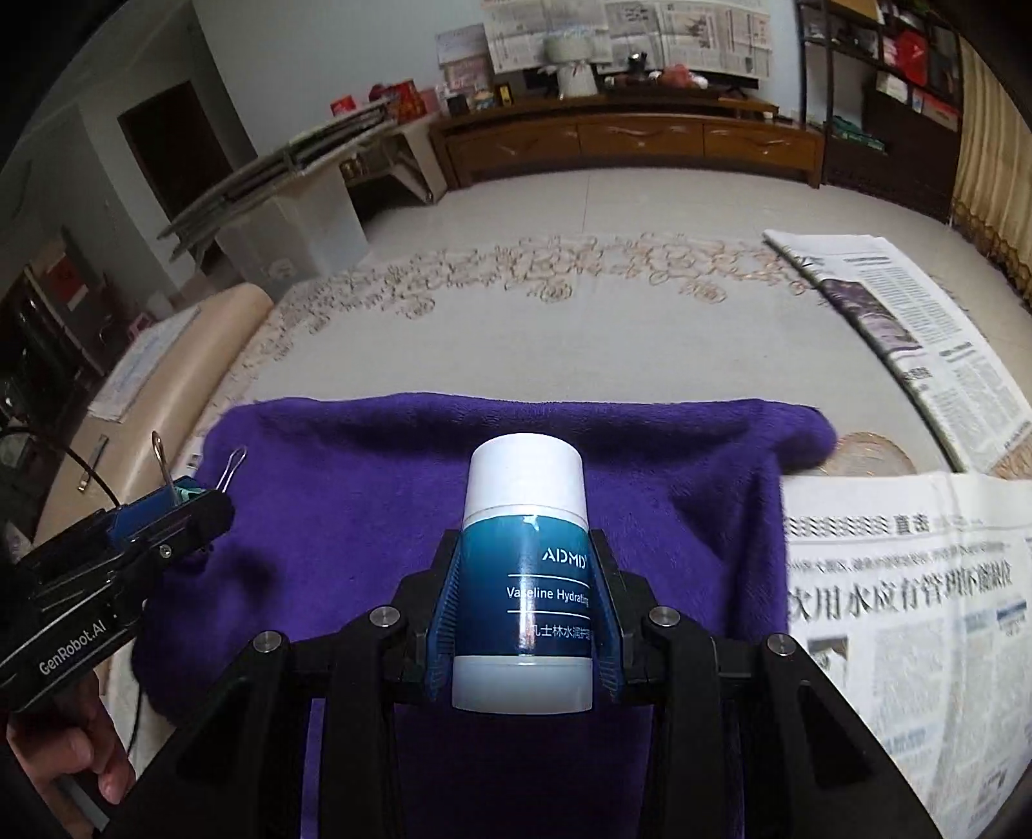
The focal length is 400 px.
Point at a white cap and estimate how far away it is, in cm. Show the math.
Position in the image: (517, 470)
Endpoints: (468, 480), (583, 482)
Size in the image = √((583 - 468)² + (482 - 480)²) = 115 px
Real size ≈ 3.4 cm
Distance = focal length · real size / size in the image = 400 · 3.4 / 115 = 11.8 cm
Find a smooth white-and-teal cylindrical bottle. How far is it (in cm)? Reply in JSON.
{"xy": [524, 569], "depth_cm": 9.4}
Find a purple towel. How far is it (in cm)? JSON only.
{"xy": [346, 494], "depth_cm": 20.5}
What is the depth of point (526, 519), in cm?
10.2
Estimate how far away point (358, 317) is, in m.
0.32
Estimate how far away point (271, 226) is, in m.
1.01
